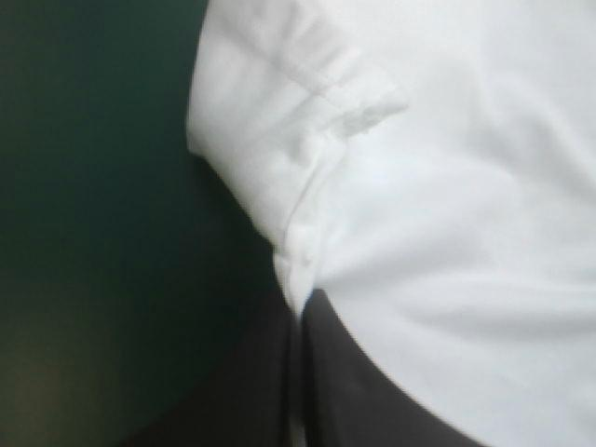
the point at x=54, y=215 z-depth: 20.6 centimeters
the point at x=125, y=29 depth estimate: 21.5 centimeters
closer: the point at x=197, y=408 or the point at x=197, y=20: the point at x=197, y=408
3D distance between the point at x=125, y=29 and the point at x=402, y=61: 13.2 centimeters
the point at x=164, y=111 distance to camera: 21.6 centimeters
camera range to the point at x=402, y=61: 22.4 centimeters
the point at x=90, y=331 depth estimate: 20.3 centimeters
